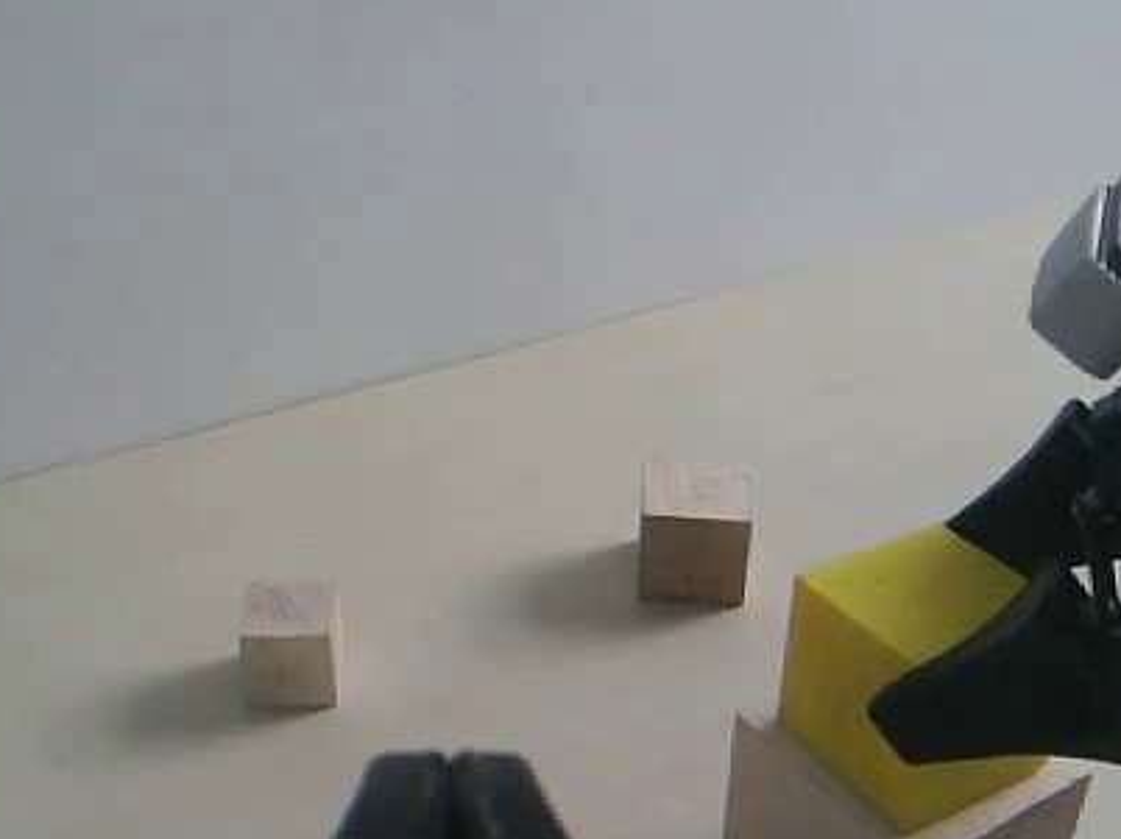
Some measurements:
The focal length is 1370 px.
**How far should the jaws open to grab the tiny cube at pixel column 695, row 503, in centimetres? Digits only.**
5.0

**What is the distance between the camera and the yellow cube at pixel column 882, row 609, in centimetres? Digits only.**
41.4

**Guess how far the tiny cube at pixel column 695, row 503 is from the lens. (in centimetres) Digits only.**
62.7

